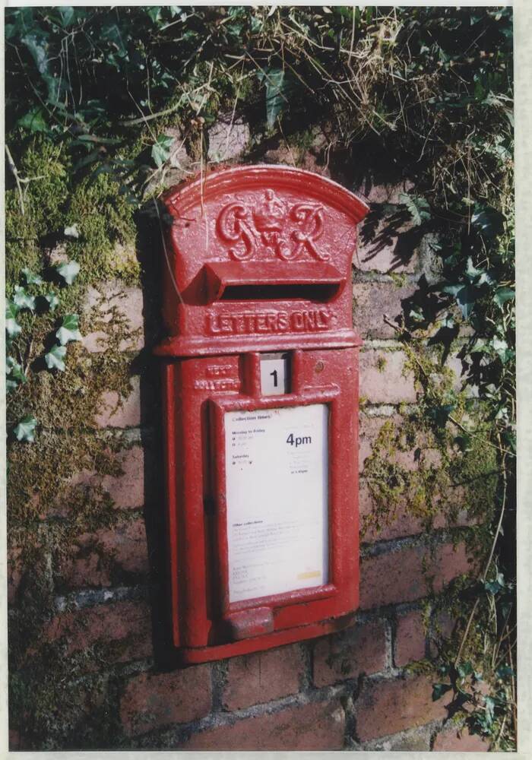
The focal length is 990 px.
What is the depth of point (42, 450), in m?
0.972
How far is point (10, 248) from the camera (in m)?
0.956
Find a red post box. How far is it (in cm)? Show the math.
Position in the image: (262, 409)
Edge pixels: (258, 648), (262, 166)
Size in the image = sqrt((262 - 258)**2 + (648 - 166)**2) = 482 px
Physical size ~ 48.3 cm
Depth = focal length * physical size / size in the image = 990 * 48.3 / 482 = 99.2 cm
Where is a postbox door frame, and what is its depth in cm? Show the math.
Position in the image: (333, 496)
Edge pixels: (276, 396), (283, 606)
Size in the image = sqrt((283 - 276)**2 + (606 - 396)**2) = 210 px
Physical size ~ 21.2 cm
Depth = focal length * physical size / size in the image = 990 * 21.2 / 210 = 99.9 cm
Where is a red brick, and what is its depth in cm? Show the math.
Position in the image: (278, 731)
Edge pixels: (179, 746), (343, 722)
Size in the image = sqrt((343 - 179)**2 + (746 - 722)**2) = 166 px
Physical size ~ 18.1 cm
Depth = focal length * physical size / size in the image = 990 * 18.1 / 166 = 107.9 cm
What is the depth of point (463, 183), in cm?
111.4
